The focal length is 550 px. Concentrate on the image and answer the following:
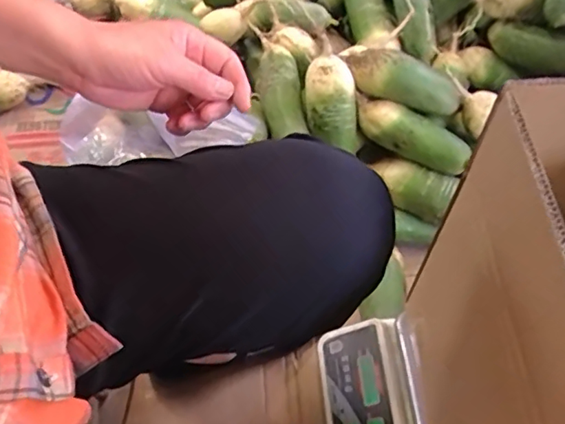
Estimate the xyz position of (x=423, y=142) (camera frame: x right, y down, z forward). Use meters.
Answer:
(0.193, -0.095, 0.746)

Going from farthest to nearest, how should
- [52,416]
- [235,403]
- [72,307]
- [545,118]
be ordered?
[235,403] → [545,118] → [72,307] → [52,416]

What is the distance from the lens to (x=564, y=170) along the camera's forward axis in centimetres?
48.8

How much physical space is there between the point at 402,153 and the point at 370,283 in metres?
0.412

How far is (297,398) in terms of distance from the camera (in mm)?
699

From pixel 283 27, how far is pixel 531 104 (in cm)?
51.5

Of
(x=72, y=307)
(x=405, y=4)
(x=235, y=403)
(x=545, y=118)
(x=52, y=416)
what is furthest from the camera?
(x=405, y=4)

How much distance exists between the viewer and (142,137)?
79.1 centimetres

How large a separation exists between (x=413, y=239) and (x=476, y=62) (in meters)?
0.314

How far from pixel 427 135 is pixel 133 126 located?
41.5 cm

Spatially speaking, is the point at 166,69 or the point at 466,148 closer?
the point at 166,69

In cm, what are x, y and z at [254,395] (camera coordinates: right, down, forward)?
(-3.6, 23.7, 70.7)

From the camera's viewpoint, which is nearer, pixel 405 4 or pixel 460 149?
pixel 460 149

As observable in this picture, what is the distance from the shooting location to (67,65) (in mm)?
393

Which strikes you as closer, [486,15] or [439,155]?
[439,155]

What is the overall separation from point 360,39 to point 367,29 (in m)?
0.021

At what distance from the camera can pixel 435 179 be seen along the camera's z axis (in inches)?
29.68

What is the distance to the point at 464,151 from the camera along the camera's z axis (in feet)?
2.480

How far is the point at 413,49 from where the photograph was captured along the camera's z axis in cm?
81.8

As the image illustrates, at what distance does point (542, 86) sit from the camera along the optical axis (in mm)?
377

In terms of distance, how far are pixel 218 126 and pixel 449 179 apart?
1.066 ft

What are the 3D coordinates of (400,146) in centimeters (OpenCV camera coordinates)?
(16.4, -9.0, 75.7)

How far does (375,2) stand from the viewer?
0.872 metres
